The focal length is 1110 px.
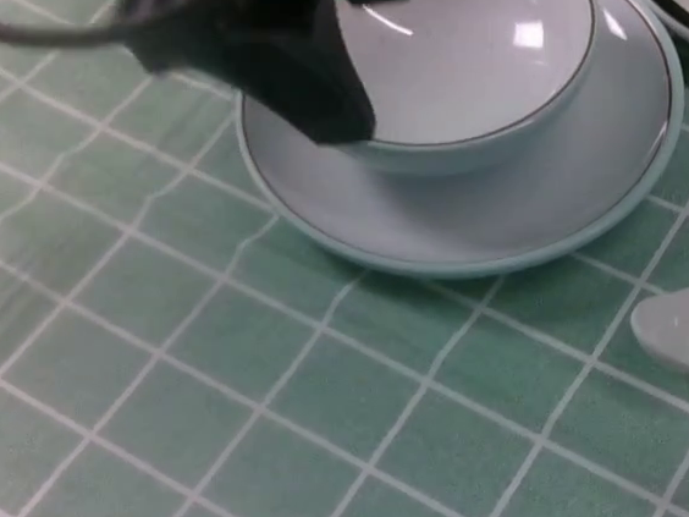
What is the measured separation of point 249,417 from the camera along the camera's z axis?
409mm

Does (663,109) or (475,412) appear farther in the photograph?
(663,109)

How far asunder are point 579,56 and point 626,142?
0.136ft

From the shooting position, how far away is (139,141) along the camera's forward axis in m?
0.497

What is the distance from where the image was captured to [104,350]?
0.436 meters

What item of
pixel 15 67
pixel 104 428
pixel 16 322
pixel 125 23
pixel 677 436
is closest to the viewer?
pixel 125 23

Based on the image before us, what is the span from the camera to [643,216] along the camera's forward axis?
43.4 centimetres

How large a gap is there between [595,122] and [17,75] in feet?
0.857

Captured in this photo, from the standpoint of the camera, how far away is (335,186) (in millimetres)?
455

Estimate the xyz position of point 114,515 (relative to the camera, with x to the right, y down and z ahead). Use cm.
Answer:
(-8.0, 9.0, 39.5)

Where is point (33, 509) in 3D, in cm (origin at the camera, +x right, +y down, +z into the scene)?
(-10.8, 8.8, 40.2)

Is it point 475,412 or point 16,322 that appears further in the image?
point 16,322

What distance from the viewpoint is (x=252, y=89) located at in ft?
1.137

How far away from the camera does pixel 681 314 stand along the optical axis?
1.261 feet

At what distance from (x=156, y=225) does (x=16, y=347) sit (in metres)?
0.073

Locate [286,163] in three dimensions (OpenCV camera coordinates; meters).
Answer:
(-0.023, -0.038, 0.462)

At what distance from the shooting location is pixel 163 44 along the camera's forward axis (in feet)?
1.048

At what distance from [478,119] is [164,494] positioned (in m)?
0.177

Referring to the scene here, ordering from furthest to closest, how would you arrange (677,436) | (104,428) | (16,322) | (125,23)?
(16,322) → (104,428) → (677,436) → (125,23)

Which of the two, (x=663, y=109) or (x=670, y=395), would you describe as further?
(x=663, y=109)

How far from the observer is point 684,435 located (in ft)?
1.233

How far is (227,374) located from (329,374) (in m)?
0.038

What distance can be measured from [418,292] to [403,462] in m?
0.072
